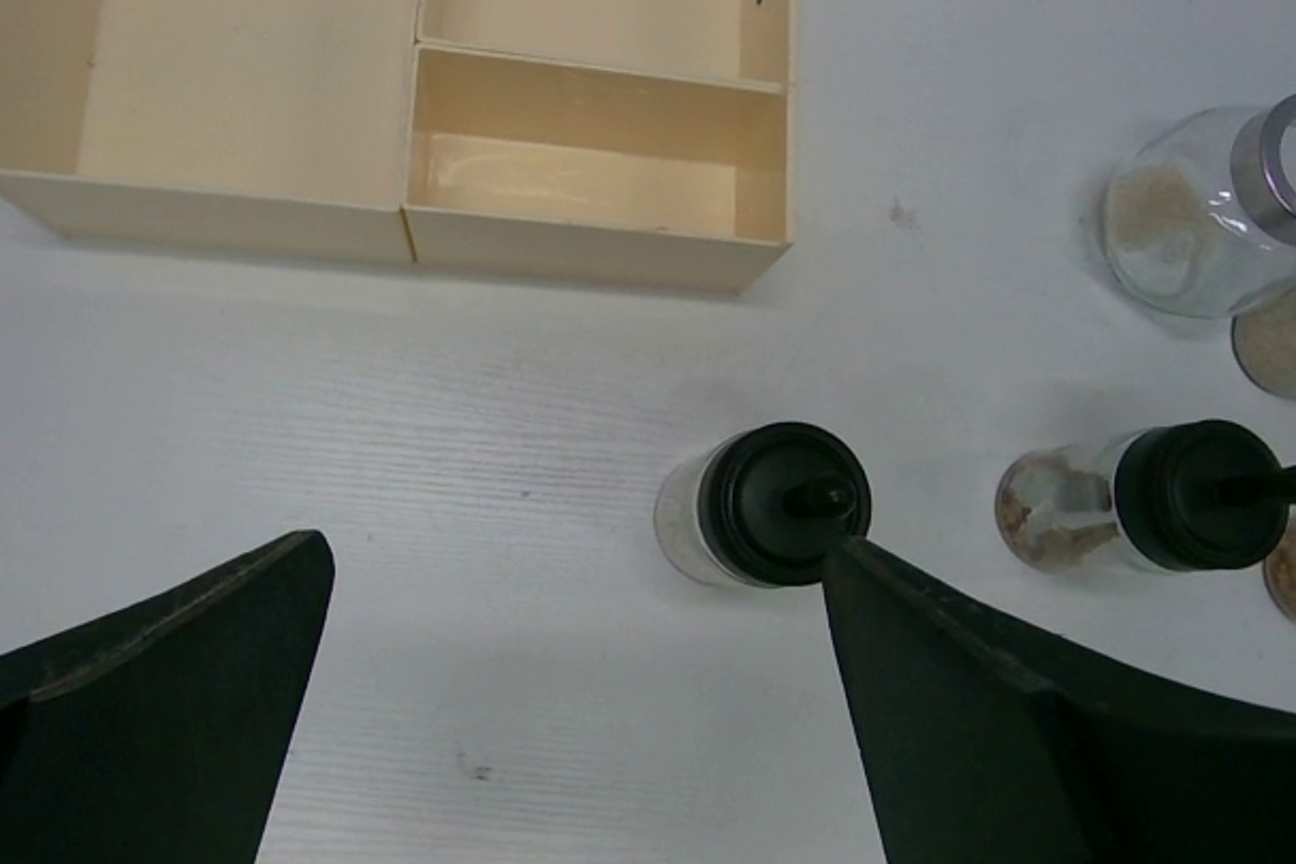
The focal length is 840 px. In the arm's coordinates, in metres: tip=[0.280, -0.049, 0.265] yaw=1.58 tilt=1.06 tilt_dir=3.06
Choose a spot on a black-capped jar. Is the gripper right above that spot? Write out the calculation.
Black-capped jar: pixel (786, 502)
Spot straight below the gripper: (511, 579)
Offset right in the picture: about 0.091 m
Offset up in the picture: about 0.026 m
Picture right, in the arm's axes = (cos(yaw), sin(yaw)) = (cos(1.58), sin(1.58)) = (-0.009, 1.000)
Picture up, in the arm's axes = (-sin(yaw), cos(yaw)) = (-1.000, -0.009)
Move = offset right * picture right + offset up * picture up = 0.091 * (-0.009, 1.000) + 0.026 * (-1.000, -0.009) = (-0.027, 0.091) m
Goal = tip + move = (0.280, -0.049) + (-0.027, 0.091) = (0.253, 0.042) m
Distance to move = sqrt((-0.027)^2 + 0.091^2) = 0.095 m
Lined up (within 0.02 m)? 0.095 >= 0.02, so no
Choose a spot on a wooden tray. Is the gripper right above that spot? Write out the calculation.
Wooden tray: pixel (598, 250)
Spot straight below the gripper: (511, 579)
Offset right in the picture: about 0.033 m
Offset up in the picture: about 0.148 m
Picture right, in the arm's axes = (cos(yaw), sin(yaw)) = (cos(1.58), sin(1.58)) = (-0.009, 1.000)
Picture up, in the arm's axes = (-sin(yaw), cos(yaw)) = (-1.000, -0.009)
Move = offset right * picture right + offset up * picture up = 0.033 * (-0.009, 1.000) + 0.148 * (-1.000, -0.009) = (-0.148, 0.032) m
Goal = tip + move = (0.280, -0.049) + (-0.148, 0.032) = (0.132, -0.017) m
Distance to move = sqrt((-0.148)^2 + 0.032^2) = 0.151 m
Lined up (within 0.02 m)? 0.151 >= 0.02, so no
